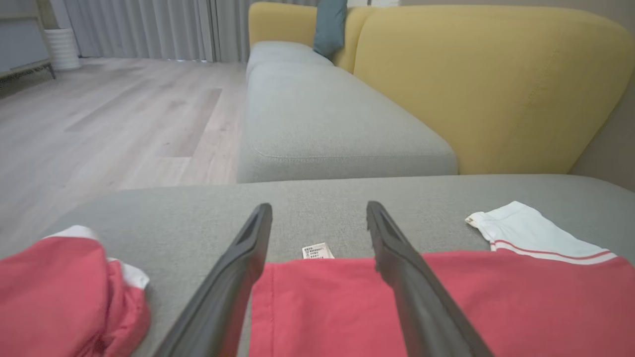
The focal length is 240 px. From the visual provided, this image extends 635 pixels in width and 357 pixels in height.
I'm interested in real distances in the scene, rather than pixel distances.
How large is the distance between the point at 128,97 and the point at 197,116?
0.692m

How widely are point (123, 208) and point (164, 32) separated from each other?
141.83 inches

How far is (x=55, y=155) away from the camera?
1.030m

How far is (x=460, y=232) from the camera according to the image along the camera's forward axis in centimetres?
30.0

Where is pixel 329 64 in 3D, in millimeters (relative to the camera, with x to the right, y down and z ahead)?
(73, -794, 1527)

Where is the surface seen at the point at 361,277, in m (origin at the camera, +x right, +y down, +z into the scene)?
(0.042, 0.085, 0.232)

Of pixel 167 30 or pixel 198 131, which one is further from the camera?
pixel 167 30

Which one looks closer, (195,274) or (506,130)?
(195,274)

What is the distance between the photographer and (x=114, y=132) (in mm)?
1264

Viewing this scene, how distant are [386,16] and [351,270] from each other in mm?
1300

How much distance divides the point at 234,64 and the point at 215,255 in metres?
3.379

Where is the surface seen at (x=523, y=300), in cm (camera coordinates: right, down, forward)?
(19.5, 10.6, 22.2)

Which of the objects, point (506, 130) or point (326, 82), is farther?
point (326, 82)

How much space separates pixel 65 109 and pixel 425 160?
2114mm

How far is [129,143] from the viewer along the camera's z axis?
1.174 m

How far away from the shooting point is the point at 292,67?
1.213 metres

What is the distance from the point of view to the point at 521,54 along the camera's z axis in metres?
0.509

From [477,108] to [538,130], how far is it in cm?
14.1

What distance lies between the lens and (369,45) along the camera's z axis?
1.238m

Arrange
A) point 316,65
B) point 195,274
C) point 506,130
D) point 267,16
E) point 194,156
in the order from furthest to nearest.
point 267,16 → point 316,65 → point 194,156 → point 506,130 → point 195,274

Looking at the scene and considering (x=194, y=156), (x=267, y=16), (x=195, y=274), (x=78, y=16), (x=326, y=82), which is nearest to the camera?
(x=195, y=274)

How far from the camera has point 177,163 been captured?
3.512 ft

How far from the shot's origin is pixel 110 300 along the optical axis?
0.579 ft
